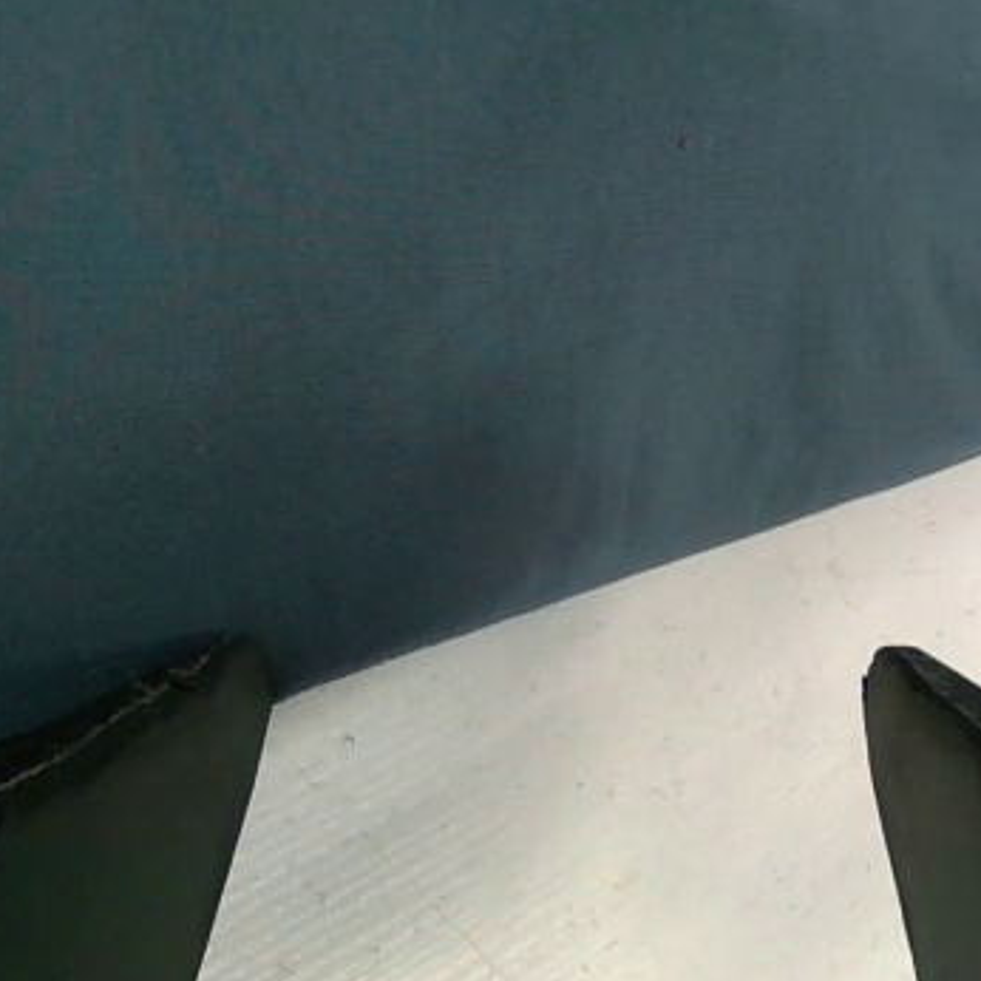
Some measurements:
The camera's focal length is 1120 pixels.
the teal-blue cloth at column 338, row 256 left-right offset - left by 1 inch
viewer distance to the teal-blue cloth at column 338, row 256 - 6 inches
